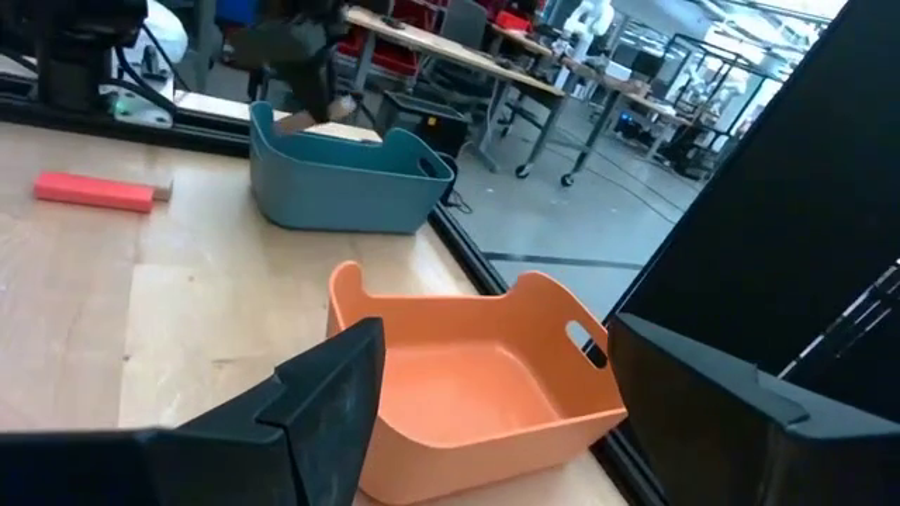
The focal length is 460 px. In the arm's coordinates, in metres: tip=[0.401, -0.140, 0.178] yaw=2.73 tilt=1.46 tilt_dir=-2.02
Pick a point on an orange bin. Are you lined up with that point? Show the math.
Orange bin: pixel (464, 387)
Going straight down, the gripper lands: below the picture
Gap right in the picture ≈ 0.060 m
Gap up in the picture ≈ 0.176 m
Picture right, in the arm's axes = (cos(yaw), sin(yaw)) = (cos(2.73), sin(2.73)) = (-0.916, 0.400)
Picture up, in the arm's axes = (-sin(yaw), cos(yaw)) = (-0.400, -0.916)
Move = gap right * picture right + gap up * picture up = 0.060 * (-0.916, 0.400) + 0.176 * (-0.400, -0.916) = (-0.125, -0.137) m
Target = tip + move = (0.401, -0.140) + (-0.125, -0.137) = (0.276, -0.277) m
Length of the move = sqrt((-0.125)^2 + (-0.137)^2) = 0.185 m
Lined up (within 0.02 m)? 0.185 >= 0.02, so no
